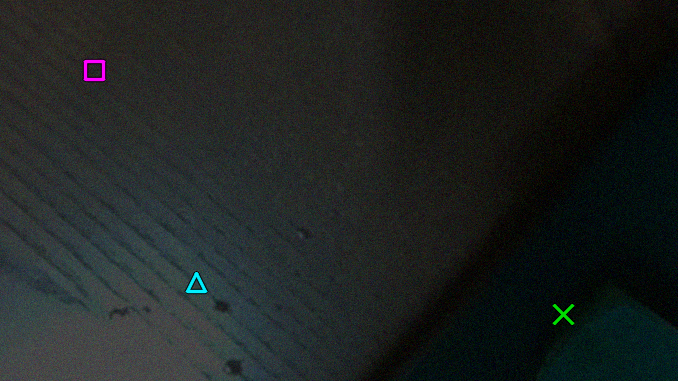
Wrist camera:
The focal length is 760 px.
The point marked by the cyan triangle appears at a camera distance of 269 mm.
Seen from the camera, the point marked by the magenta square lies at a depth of 265 mm.
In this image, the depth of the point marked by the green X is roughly 269 mm.
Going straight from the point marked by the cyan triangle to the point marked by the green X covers 131 mm.
